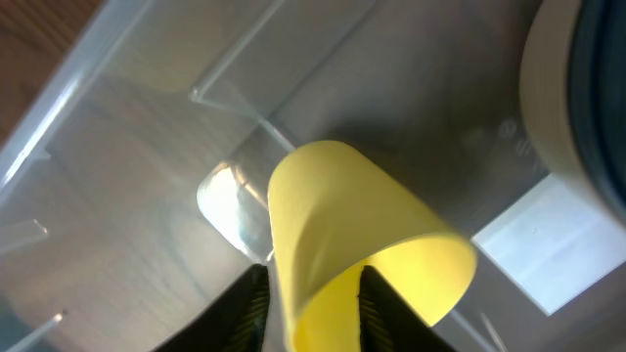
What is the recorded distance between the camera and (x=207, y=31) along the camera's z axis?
0.192 meters

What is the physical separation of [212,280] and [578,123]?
0.221m

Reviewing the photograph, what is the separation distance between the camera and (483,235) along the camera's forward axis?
0.196 metres

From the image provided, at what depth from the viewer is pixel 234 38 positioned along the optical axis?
0.191m

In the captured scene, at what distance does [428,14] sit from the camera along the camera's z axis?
0.176 m

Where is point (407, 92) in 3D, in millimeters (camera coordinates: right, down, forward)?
(57, -48, 186)

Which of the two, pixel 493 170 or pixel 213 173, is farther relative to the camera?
pixel 213 173

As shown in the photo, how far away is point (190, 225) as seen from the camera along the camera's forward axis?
0.219 metres

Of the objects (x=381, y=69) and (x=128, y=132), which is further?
(x=128, y=132)

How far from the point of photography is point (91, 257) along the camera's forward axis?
0.235m

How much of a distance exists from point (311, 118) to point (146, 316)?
0.195m

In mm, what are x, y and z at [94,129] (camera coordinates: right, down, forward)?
(-147, -31, 214)

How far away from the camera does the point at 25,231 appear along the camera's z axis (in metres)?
0.237

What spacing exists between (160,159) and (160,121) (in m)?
0.025

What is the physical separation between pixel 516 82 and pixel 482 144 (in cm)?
3.8

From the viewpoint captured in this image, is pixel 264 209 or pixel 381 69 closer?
pixel 381 69

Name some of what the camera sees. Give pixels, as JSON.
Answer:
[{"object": "yellow cup", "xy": [342, 215]}]

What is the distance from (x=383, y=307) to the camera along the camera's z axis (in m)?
0.072
